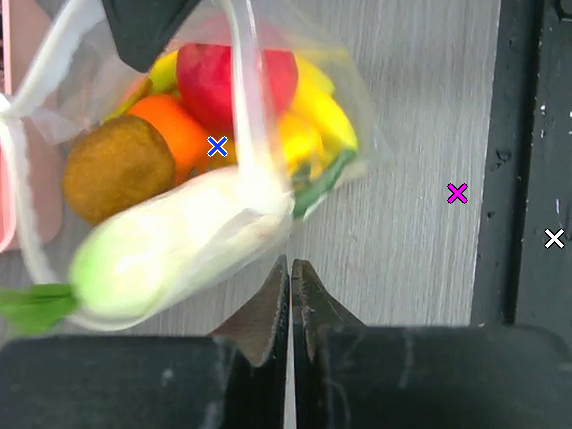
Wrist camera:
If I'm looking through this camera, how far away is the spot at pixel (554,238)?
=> It's roughly 15.1 inches from the lens.
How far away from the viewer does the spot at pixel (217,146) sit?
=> I'd estimate 11.5 inches.
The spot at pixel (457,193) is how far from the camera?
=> It's roughly 15.3 inches from the lens.
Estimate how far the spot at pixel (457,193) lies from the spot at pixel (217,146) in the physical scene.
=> About 9.1 inches apart.
